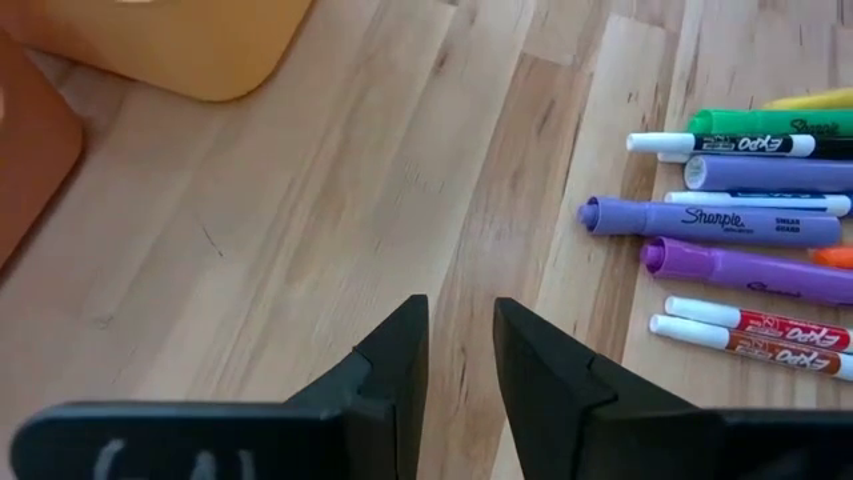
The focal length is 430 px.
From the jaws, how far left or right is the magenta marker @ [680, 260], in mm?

right: 105 millimeters

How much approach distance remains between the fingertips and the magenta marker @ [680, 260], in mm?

87 millimeters

